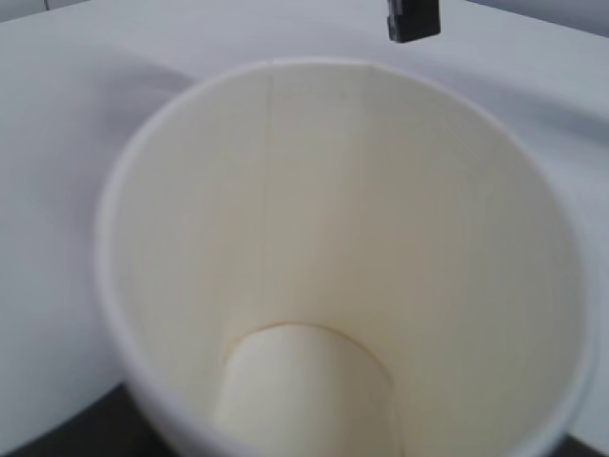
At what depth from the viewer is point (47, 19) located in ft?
1.329

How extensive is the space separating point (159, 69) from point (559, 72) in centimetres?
34.9

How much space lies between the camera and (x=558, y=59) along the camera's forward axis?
1.506 feet

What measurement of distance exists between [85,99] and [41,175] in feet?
0.281

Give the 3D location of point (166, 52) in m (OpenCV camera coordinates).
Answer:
(-0.109, -0.127, 0.373)

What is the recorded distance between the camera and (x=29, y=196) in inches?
8.71

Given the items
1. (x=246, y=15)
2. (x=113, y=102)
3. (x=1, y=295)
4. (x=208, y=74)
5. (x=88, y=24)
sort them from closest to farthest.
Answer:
(x=1, y=295)
(x=113, y=102)
(x=208, y=74)
(x=88, y=24)
(x=246, y=15)

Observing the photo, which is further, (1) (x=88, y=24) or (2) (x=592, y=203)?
(1) (x=88, y=24)

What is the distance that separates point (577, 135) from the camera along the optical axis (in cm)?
32.9

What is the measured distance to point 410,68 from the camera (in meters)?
0.402

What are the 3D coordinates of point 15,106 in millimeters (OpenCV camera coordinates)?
(-175, -65, 286)

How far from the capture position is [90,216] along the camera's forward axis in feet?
0.702

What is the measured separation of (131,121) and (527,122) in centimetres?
27.0

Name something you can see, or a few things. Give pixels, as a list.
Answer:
- cup (343,257)

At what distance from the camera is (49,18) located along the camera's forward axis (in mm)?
408

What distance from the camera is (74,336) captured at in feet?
0.539

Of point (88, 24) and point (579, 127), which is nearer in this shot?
point (579, 127)

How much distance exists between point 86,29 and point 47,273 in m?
0.288
